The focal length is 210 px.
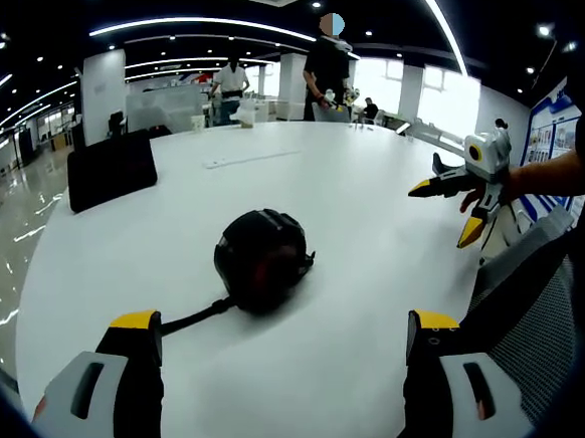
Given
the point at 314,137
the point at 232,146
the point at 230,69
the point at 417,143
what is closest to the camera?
the point at 232,146

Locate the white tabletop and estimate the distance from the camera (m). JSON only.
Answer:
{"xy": [376, 273], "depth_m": 0.251}

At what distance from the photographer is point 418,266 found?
26.3cm

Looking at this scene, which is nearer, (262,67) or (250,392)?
(250,392)

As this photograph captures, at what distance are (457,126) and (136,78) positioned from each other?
350.30 inches

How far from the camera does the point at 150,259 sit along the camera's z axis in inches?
9.12

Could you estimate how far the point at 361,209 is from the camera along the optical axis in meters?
0.384

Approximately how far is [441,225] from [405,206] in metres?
0.094

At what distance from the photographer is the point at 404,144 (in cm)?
116.9

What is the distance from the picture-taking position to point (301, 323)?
18.8 cm

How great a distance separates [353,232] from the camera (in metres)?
0.322

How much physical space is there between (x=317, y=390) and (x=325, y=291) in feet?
0.364

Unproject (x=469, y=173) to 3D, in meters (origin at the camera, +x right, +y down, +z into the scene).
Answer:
(0.291, -0.074, 0.251)

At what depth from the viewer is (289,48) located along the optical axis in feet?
14.919

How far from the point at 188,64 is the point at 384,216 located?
729.5cm

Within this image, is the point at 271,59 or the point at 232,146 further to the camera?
the point at 271,59

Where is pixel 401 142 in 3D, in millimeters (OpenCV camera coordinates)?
(724, -507, 1209)

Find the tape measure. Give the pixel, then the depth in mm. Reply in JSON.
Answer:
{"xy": [262, 258], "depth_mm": 164}

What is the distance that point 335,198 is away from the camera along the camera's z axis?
414 mm
